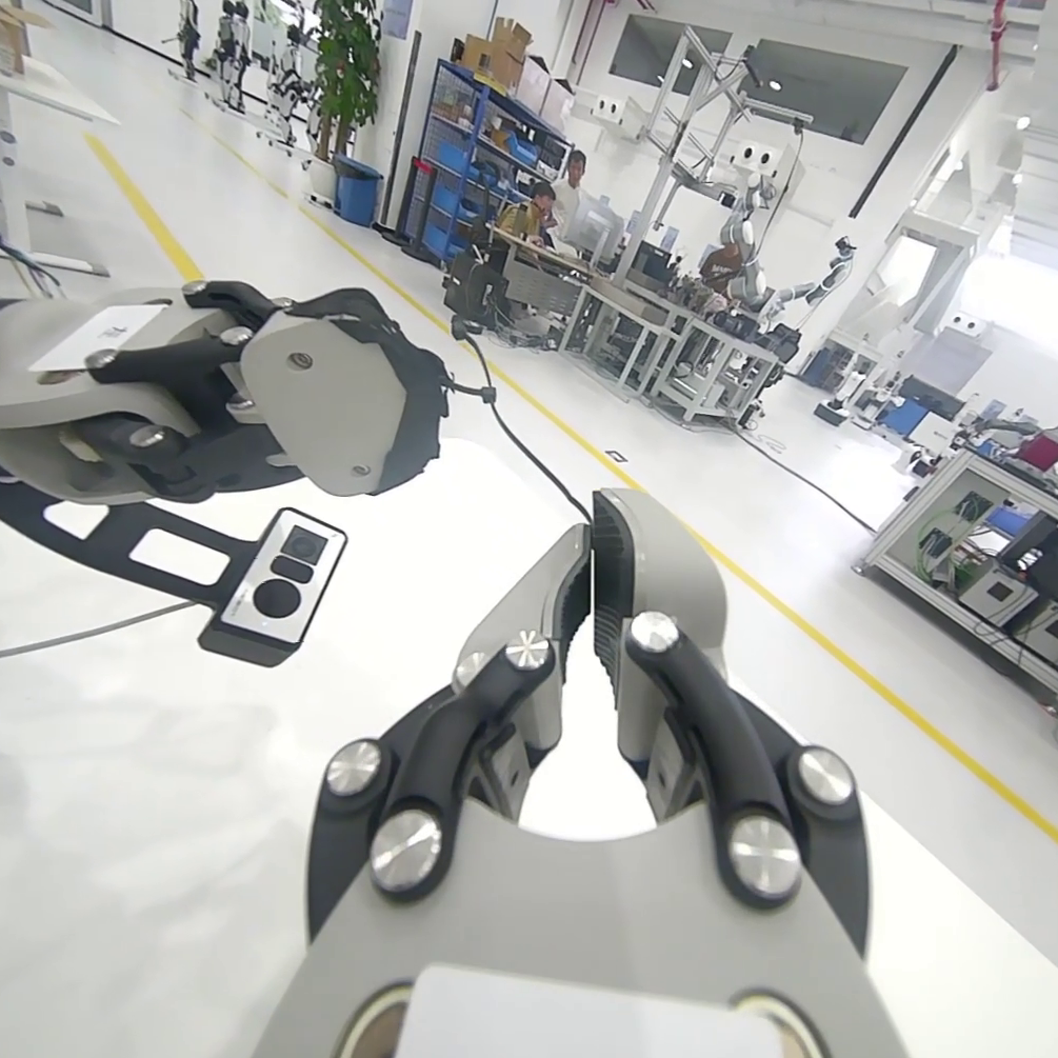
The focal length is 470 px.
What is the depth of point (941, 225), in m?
5.022
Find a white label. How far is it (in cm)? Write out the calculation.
Location: (485, 1040)
Edge pixels: (401, 1038), (779, 1038)
Size in pixels = 779 - 401 = 378 px
Physical size ≈ 3.6 cm
Depth = focal length × physical size / size in pixels = 470 × 3.6 / 378 = 4.5 cm
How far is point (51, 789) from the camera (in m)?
0.251
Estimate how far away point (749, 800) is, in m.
0.062
